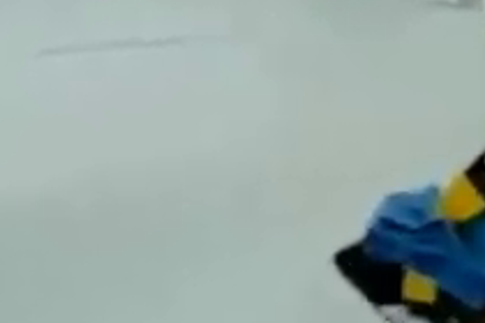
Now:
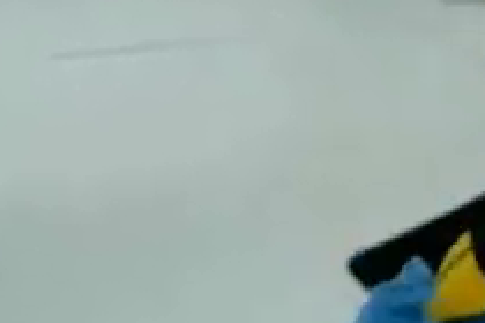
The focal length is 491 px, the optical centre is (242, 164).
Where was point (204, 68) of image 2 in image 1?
[195, 65]
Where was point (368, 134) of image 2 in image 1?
[359, 133]
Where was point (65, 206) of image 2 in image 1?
[54, 199]
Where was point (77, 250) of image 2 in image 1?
[65, 242]
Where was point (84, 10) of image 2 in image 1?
[75, 6]
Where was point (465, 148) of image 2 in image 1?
[456, 148]
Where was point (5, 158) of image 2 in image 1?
out of view
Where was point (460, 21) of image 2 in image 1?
[451, 25]
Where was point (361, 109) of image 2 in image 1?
[352, 108]
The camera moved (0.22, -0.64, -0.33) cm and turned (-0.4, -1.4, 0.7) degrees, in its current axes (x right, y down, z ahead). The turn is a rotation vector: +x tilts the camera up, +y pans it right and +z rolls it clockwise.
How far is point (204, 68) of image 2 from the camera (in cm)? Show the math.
Match in image 1: (195, 65)
Lens distortion: small
With the camera's turn undone = (195, 65) rotated by (0.4, 1.4, -0.7) degrees = (206, 62)
Shift in y = 62 - 68 = -6 px, too small to triangulate
Estimated depth ~ 56.9 cm
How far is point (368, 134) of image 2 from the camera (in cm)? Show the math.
Match in image 1: (359, 133)
Lens distortion: small
With the camera's turn undone = (359, 133) rotated by (0.4, 1.4, -0.7) degrees = (371, 128)
Shift in y = 128 - 134 = -6 px, too small to triangulate
Estimated depth ~ 47.9 cm
